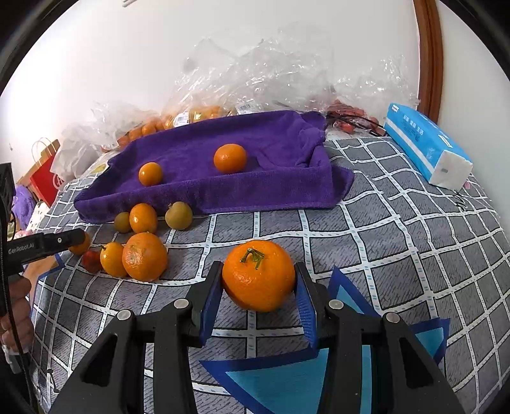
(1) Starting from the middle of the photo, should the arm slide left or right to touch the small red fruit @ [91, 260]?
Solution: left
(2) Should a gripper that must stay clear of the small red fruit @ [91, 260] avoid moving left from the stemmed mandarin @ [258, 275], as seen by the camera?
Solution: yes
